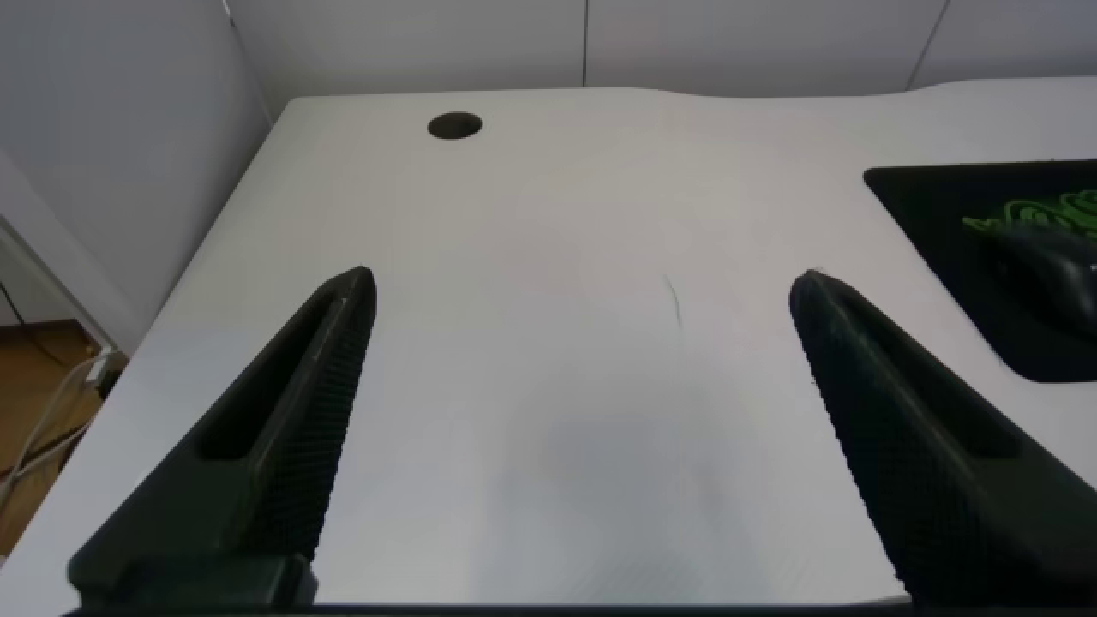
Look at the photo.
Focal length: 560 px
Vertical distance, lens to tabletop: 297 millimetres.
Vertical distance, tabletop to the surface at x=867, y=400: 217 millimetres.
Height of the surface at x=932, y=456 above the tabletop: 225 millimetres.
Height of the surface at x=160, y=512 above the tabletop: 231 millimetres.
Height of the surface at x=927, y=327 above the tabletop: 0 millimetres.
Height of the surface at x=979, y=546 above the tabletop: 225 millimetres.
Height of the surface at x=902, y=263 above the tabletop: 0 millimetres.
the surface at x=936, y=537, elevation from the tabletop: 218 millimetres.
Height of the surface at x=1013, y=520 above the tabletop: 230 millimetres.
